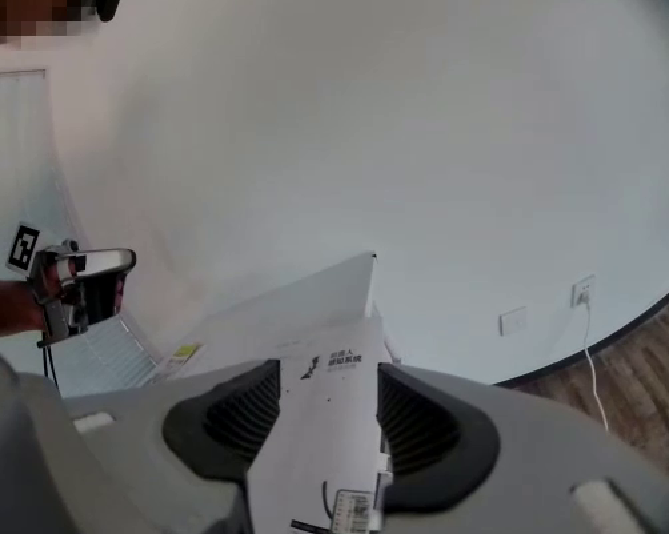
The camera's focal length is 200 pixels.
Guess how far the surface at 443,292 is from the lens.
47.0 centimetres from the camera.

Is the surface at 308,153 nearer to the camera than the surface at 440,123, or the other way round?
I'd say the surface at 440,123.

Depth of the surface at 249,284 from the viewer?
Roughly 61.0 centimetres from the viewpoint.

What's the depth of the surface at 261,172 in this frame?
The depth is 44.7 centimetres.

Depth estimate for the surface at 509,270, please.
It's roughly 39.8 centimetres from the lens.

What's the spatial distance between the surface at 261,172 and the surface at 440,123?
Straight line: 40.5 centimetres.

